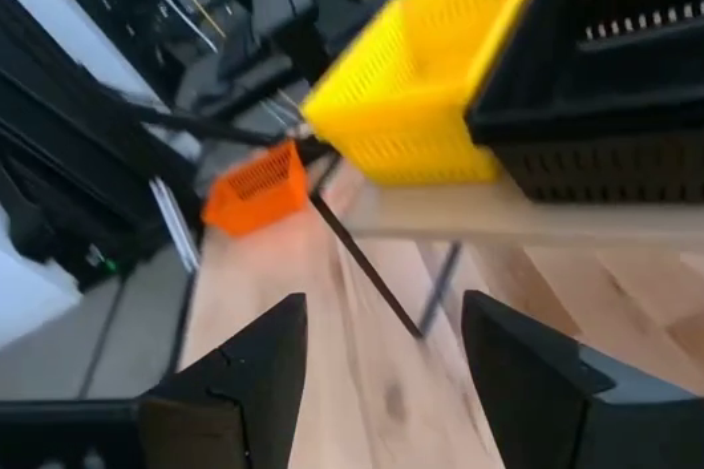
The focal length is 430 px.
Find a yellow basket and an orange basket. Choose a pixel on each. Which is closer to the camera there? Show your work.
Yellow basket: at (385, 104), depth ~ 23.1 cm
Orange basket: at (276, 194), depth ~ 62.8 cm
Compare the depths: 23.1 < 62.8
Answer: yellow basket
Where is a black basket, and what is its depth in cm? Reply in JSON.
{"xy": [615, 114], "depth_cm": 15.2}
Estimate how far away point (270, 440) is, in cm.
7.2
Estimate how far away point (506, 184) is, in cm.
24.5
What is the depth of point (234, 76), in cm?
114.4
